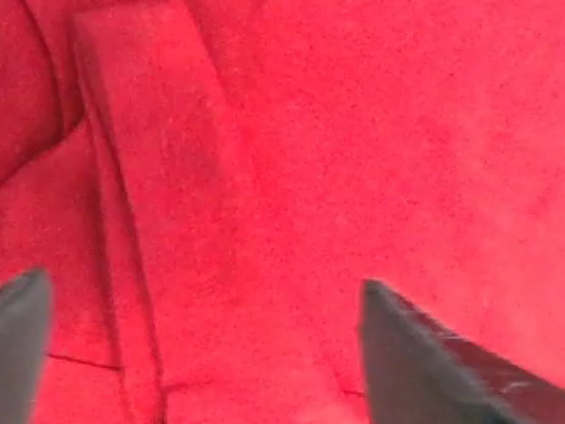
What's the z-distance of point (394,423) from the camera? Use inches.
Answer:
4.7
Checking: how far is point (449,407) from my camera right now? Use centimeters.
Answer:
9.2
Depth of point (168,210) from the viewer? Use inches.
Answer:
9.7
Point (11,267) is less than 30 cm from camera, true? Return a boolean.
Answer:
true
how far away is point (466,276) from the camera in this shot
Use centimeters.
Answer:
34.1
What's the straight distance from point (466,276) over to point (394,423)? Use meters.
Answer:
0.232
